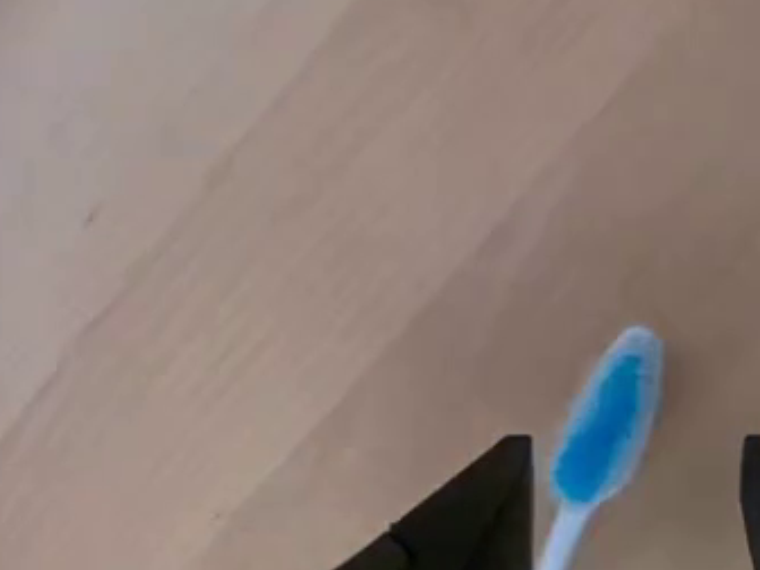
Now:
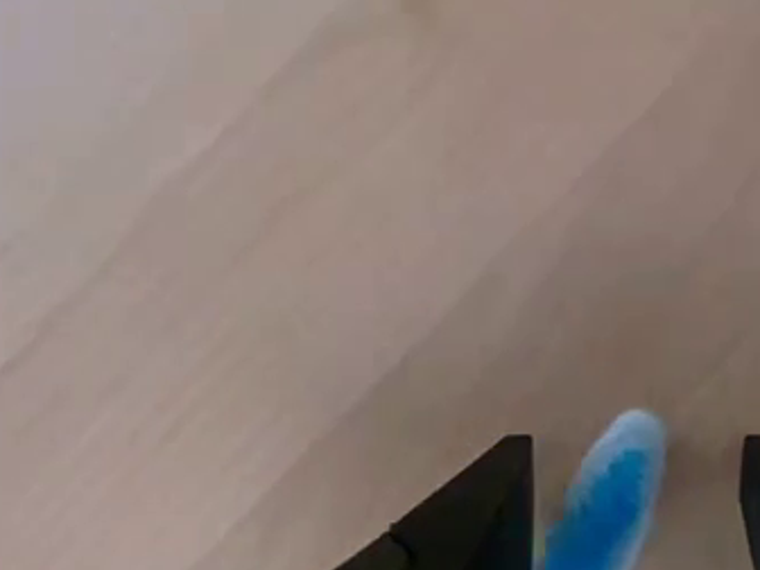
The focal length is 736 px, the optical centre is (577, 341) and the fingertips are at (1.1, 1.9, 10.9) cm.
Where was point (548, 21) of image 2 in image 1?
out of view
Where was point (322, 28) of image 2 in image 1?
[353, 7]
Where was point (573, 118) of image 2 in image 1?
[579, 75]
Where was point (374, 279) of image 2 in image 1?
[408, 227]
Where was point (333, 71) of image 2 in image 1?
[364, 45]
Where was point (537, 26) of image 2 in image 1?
out of view
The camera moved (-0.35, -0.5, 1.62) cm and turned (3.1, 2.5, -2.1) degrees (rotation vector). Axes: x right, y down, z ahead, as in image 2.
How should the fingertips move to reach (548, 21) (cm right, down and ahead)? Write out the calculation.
In image 1: out of view, so can't triangulate
Estimated depth ≈ 11.0 cm
Right of the camera = (x - centre x) × depth / focal length = (548 - 577) × 11.0 / 736 = -0.4 cm
Down from the camera = (y - centre y) × depth / focal length = (21 - 341) × 11.0 / 736 = -4.8 cm
Offset = (right, down, depth) - fingertips = (-0.4, -4.8, 11.0) - (1.1, 1.9, 10.9) = (-1.5, -6.7, 0.1) cm
Between the fingers? no
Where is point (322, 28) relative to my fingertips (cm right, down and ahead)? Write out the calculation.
In image 1: (353, 7)
Lens distortion: small, but the point shifts too little to triangulate reliably
Estimated depth ≈ 11.4 cm
Right of the camera = (x - centre x) × depth / focal length = (322 - 577) × 11.4 / 736 = -3.9 cm
Down from the camera = (y - centre y) × depth / focal length = (28 - 341) × 11.4 / 736 = -4.8 cm
Offset = (right, down, depth) - fingertips = (-3.9, -4.8, 11.4) - (1.1, 1.9, 10.9) = (-5.0, -6.7, 0.5) cm
Between the fingers? no
